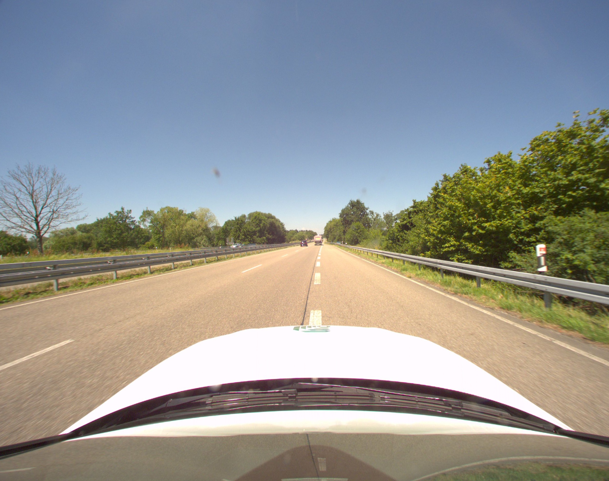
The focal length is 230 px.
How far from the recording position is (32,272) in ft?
23.0

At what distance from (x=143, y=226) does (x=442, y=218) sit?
53.1m

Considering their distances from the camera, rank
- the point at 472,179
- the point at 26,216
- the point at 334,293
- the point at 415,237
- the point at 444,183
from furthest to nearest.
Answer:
the point at 26,216 > the point at 415,237 > the point at 444,183 > the point at 472,179 > the point at 334,293

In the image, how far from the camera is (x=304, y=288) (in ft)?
23.7

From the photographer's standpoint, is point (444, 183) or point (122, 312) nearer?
point (122, 312)

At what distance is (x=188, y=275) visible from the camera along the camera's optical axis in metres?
11.0

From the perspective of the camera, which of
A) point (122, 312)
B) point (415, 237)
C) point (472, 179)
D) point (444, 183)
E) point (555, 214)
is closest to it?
point (122, 312)

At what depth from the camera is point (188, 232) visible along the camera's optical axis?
53471 millimetres

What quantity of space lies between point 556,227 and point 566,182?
1996 mm

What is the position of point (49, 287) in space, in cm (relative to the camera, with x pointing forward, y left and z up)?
(800, 911, -168)

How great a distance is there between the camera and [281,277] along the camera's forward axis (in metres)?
9.85

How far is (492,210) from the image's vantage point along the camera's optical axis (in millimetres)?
9801

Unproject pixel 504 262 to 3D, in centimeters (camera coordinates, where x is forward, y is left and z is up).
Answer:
(744, -638, -74)

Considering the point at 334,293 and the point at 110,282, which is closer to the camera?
the point at 334,293

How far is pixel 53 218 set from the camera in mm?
25086

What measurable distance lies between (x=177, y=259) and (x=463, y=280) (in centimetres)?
1520

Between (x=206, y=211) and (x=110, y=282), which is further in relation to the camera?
(x=206, y=211)

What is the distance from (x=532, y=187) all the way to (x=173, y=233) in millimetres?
56548

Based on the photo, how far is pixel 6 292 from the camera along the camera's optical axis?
718cm

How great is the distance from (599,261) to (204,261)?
802 inches

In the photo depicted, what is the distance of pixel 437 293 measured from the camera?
6440 millimetres

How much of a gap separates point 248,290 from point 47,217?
2920 cm

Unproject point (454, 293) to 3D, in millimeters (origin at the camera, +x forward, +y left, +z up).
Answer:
(6370, -4089, -1495)
